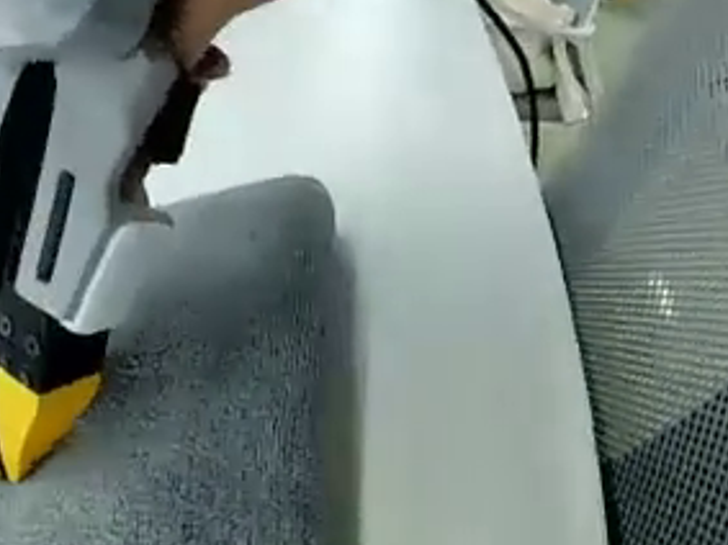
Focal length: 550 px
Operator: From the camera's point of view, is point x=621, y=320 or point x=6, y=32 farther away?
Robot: point x=621, y=320
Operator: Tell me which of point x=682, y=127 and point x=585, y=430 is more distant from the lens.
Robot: point x=682, y=127
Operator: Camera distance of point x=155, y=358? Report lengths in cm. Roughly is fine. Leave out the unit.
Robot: 17
